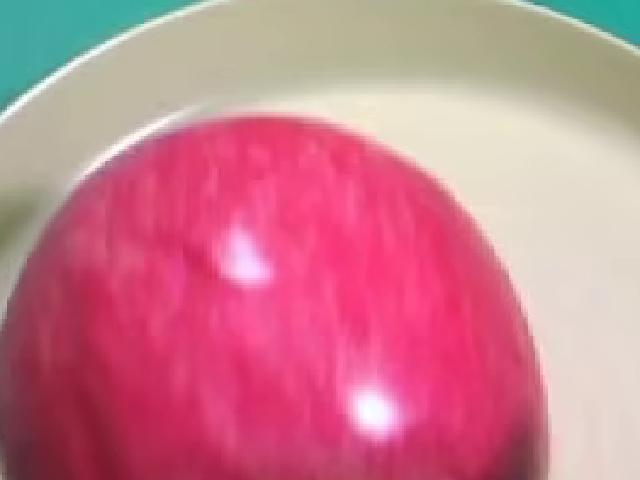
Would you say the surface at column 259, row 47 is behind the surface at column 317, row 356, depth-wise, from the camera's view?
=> Yes.
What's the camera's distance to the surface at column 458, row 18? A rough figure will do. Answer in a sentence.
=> The surface at column 458, row 18 has a depth from the camera of 24 cm.
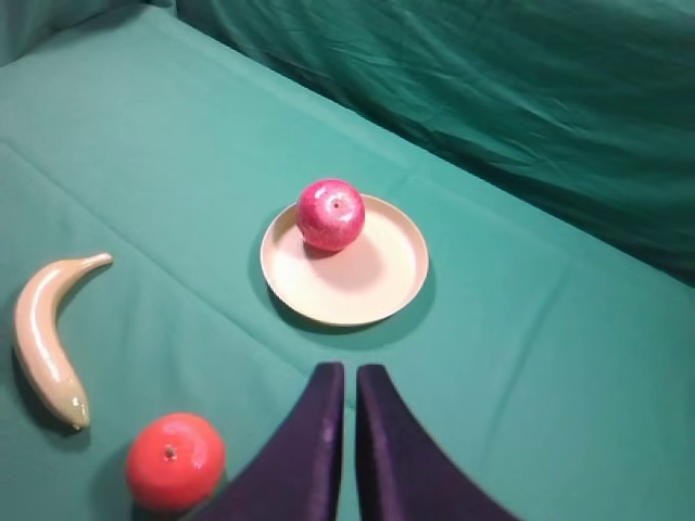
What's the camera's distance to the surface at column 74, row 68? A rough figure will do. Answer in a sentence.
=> The surface at column 74, row 68 has a depth from the camera of 80 cm.
